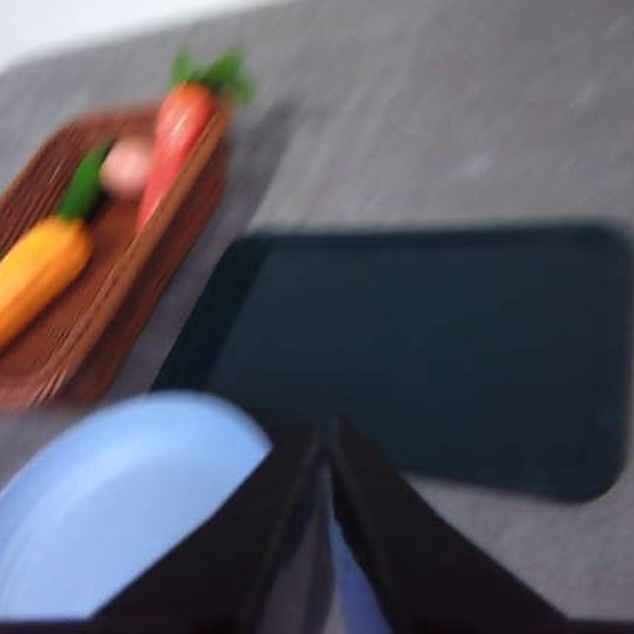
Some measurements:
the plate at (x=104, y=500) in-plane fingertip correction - 4.8 inches to the left, 7.3 inches down
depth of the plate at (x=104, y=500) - 15.1 inches
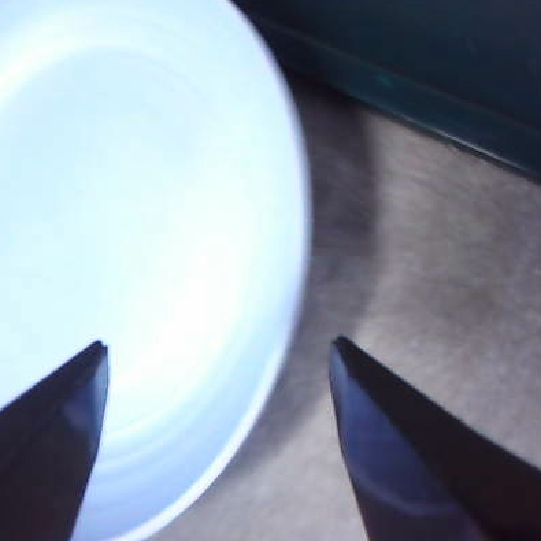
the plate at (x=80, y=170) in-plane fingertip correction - 2.1 inches to the left, 0.1 inches up
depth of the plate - 9.2 inches
